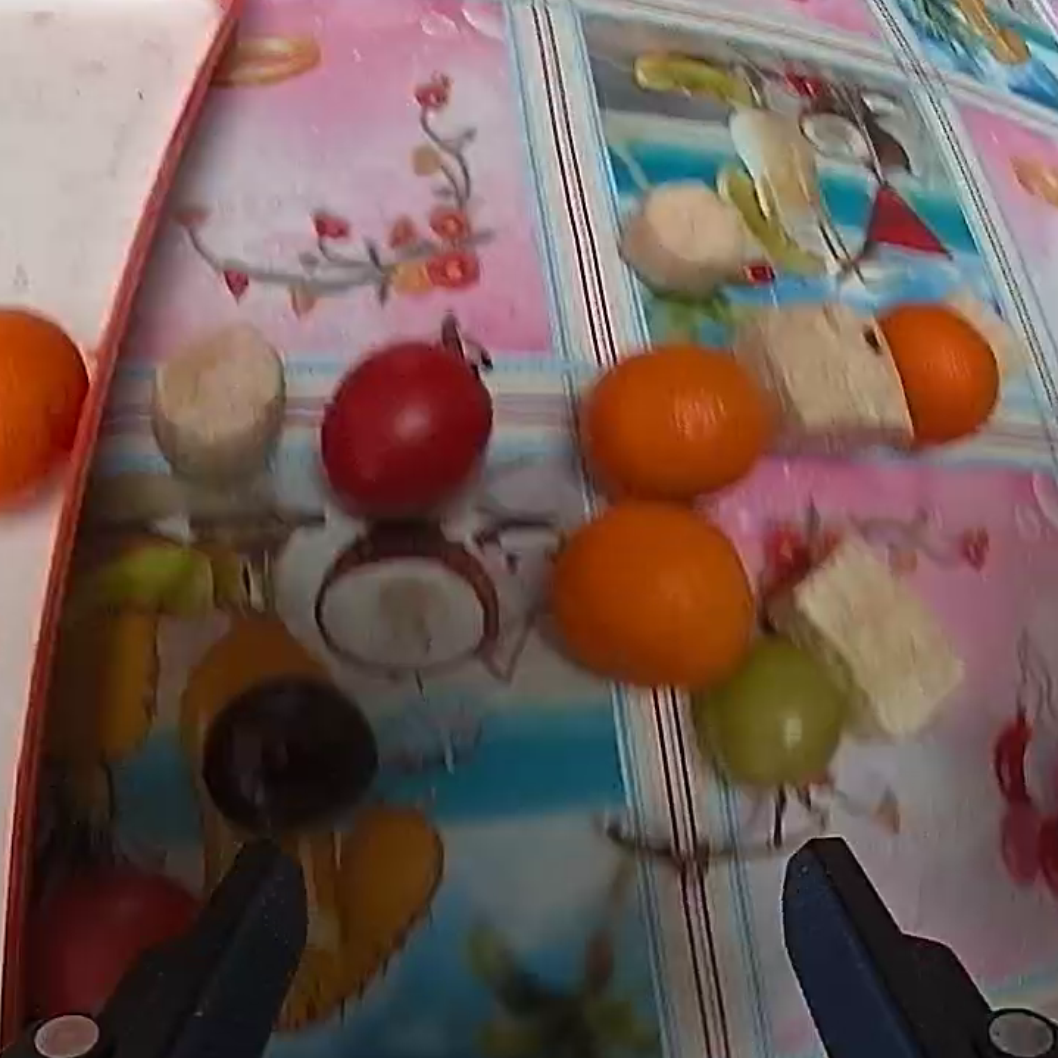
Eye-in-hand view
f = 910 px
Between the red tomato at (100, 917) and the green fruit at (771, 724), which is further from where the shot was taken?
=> the green fruit
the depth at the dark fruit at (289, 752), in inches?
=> roughly 5.2 inches
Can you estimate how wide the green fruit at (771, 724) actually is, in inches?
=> roughly 1.0 inches
